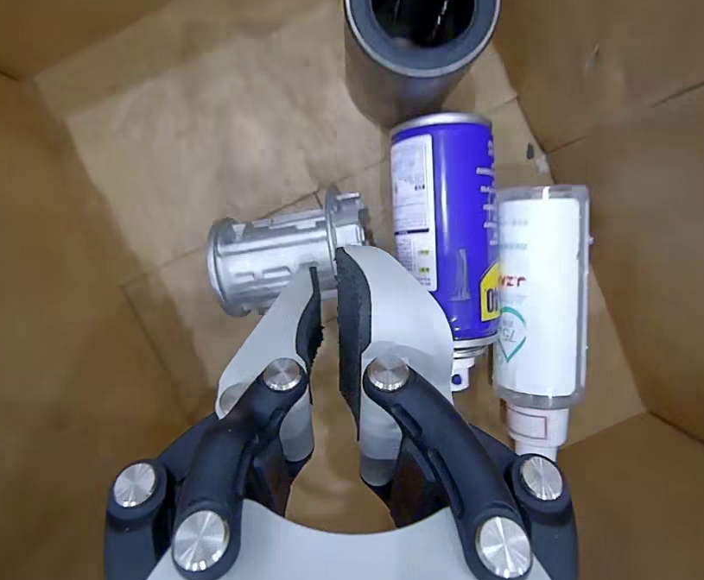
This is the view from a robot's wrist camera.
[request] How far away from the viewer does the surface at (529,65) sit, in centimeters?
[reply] 17
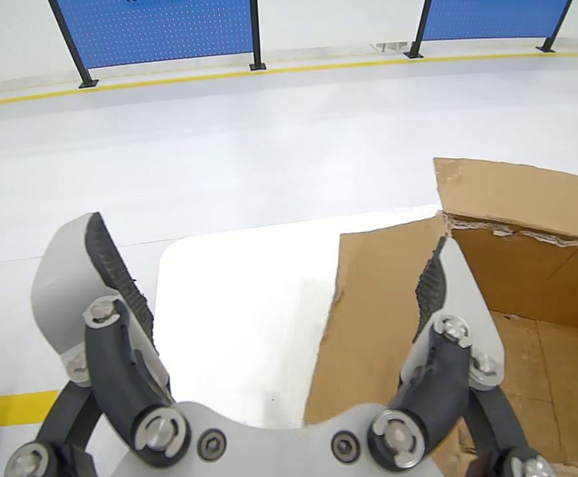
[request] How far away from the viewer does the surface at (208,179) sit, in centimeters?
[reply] 170
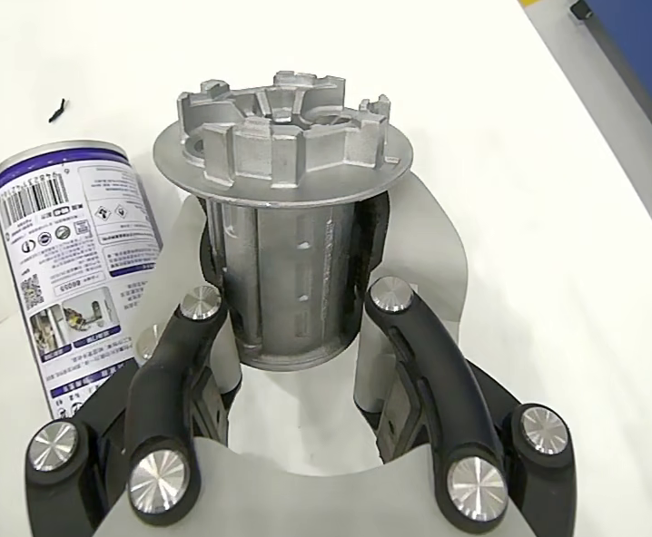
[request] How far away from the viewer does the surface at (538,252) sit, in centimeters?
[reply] 14
